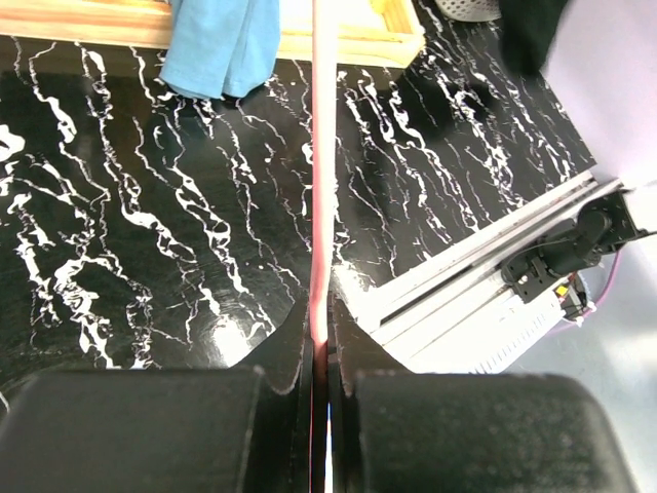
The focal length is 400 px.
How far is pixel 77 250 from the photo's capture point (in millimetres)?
369

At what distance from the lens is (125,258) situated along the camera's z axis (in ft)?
1.257

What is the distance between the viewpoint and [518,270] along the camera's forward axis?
0.571m

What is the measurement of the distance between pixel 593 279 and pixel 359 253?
0.430 m

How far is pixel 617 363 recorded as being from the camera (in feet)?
2.010

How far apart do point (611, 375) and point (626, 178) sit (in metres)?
0.387

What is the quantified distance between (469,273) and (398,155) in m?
0.192

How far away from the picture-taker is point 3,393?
0.317 m

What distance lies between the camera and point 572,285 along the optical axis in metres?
0.626

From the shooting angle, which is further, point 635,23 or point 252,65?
point 635,23

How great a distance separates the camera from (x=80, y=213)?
1.244ft

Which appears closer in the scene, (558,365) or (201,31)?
(201,31)

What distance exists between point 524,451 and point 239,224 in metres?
0.427

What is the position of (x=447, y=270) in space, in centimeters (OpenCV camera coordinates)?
(15.7, 2.7, 53.9)

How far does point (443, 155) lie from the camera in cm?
60.0

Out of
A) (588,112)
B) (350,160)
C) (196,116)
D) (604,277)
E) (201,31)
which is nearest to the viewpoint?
(201,31)

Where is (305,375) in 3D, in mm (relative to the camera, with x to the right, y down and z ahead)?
(-5, 24, 76)

